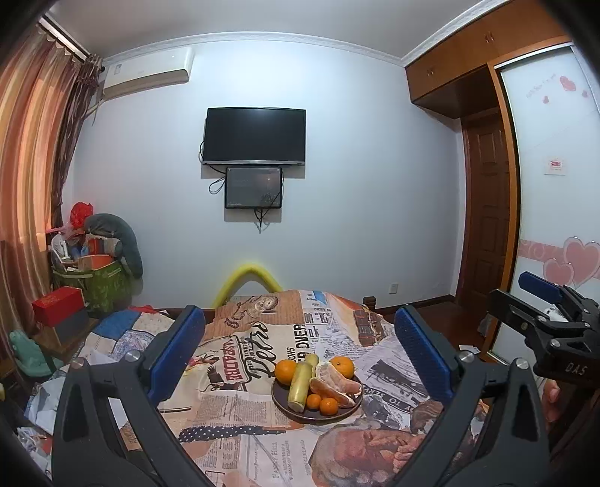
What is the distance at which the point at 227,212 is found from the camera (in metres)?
1.58

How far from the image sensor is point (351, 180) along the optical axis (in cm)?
173.7

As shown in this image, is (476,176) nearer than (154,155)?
No

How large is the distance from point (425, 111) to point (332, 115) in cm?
104.8

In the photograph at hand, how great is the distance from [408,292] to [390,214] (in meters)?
0.81

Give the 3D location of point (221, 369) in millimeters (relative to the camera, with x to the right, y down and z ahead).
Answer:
(-192, 306, 467)

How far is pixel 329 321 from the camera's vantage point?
78.0cm

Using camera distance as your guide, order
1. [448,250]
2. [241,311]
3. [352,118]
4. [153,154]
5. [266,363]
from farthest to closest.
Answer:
[448,250] > [352,118] > [153,154] > [241,311] > [266,363]

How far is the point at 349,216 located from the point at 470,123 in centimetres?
172.3

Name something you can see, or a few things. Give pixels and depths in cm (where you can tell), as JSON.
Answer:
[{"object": "wooden door", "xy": [488, 225], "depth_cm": 165.5}, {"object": "TV", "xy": [254, 136], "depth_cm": 146.8}, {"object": "red box", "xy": [58, 304]}, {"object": "dark round plate", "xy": [282, 407], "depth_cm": 35.7}, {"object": "yellow foam arch", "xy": [249, 269], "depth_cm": 163.7}, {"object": "newspaper-print cloth", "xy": [240, 423], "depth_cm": 30.8}]

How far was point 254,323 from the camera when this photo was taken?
0.71 meters

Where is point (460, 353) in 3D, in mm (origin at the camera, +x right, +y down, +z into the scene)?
(62, 44, 66)

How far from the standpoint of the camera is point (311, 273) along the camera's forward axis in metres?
1.78

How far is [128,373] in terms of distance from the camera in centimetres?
5.3

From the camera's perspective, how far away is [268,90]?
4.905 ft

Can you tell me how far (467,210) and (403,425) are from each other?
7.614ft

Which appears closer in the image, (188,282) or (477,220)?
(188,282)

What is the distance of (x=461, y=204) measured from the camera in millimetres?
1992
